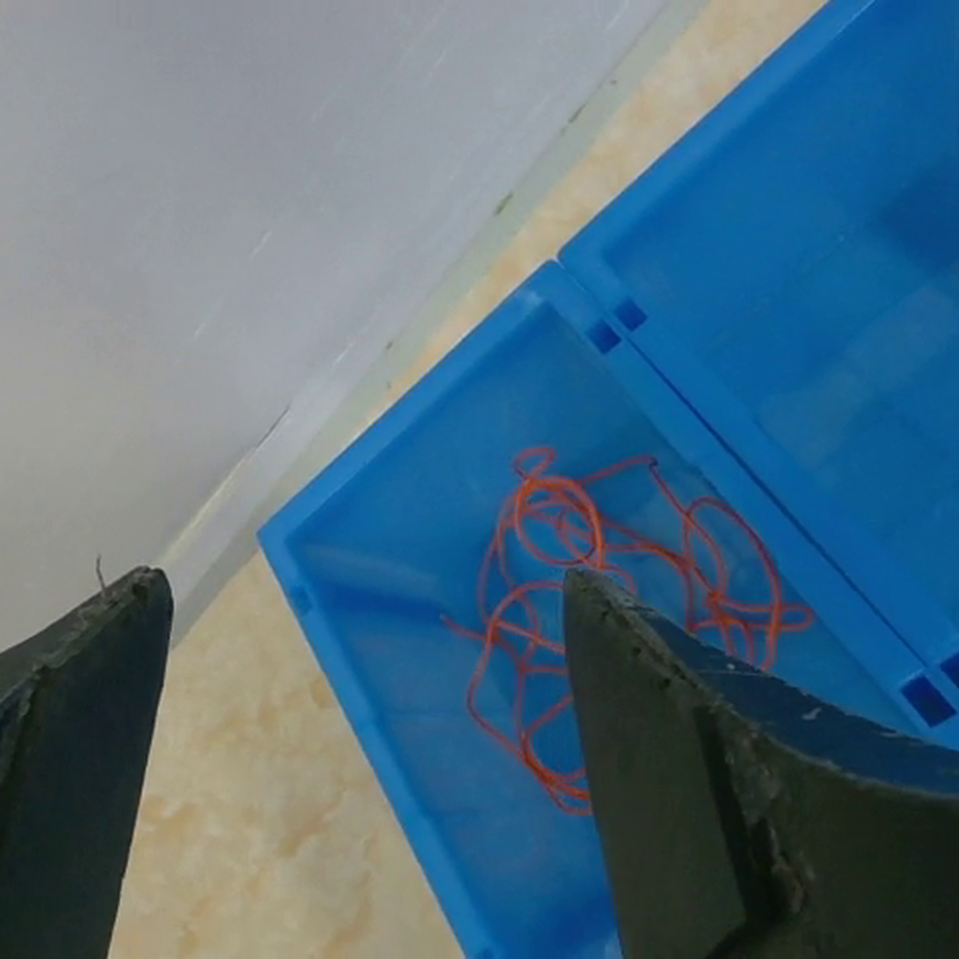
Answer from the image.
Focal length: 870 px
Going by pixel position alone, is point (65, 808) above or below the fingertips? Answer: Below.
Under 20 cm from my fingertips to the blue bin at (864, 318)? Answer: No.
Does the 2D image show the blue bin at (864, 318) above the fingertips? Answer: Yes.
